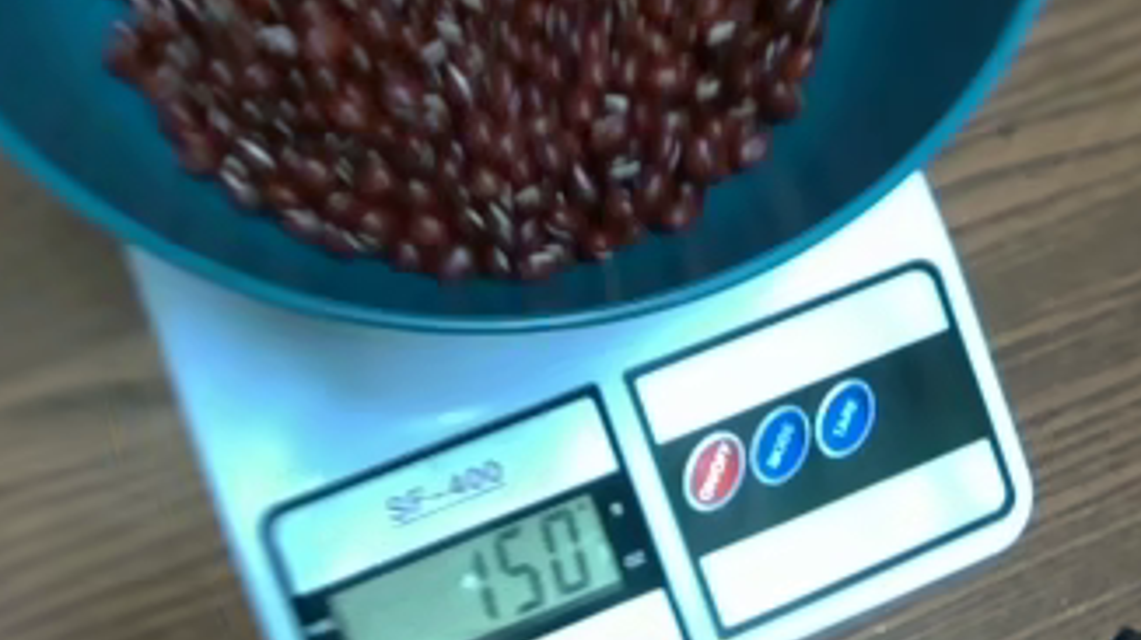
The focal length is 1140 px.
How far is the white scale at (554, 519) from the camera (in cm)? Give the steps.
Physical span: about 15.2 cm
Edges: (229, 544), (963, 290)
Span in pixels = sqrt((963 - 229)^2 + (544 - 290)^2) = 777 px
Distance = focal length * physical span / span in pixels = 1140 * 15.2 / 777 = 22.3 cm
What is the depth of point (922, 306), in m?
0.23
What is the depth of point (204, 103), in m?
0.19
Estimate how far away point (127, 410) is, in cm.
23.0
